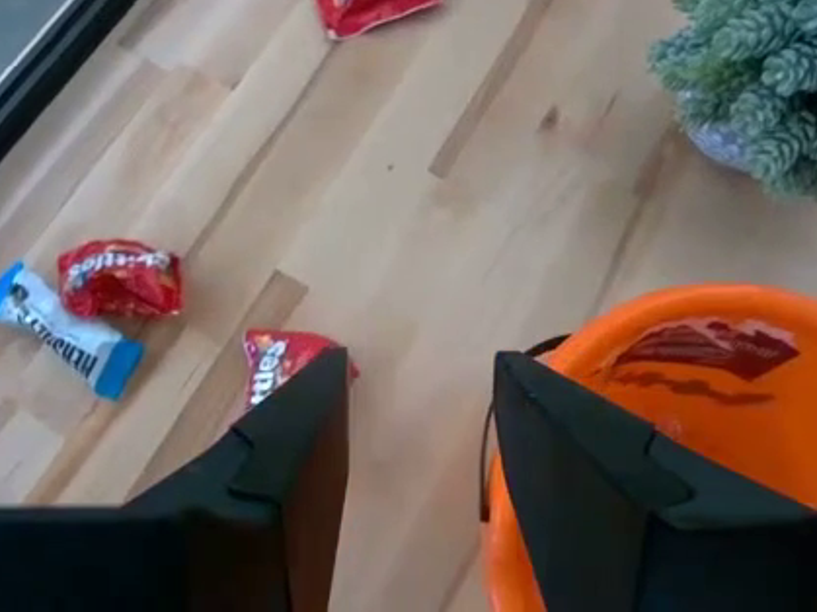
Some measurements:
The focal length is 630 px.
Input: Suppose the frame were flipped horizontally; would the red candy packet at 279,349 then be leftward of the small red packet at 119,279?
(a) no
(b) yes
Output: b
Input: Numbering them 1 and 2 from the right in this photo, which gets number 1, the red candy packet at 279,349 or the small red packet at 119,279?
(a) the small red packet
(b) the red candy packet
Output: b
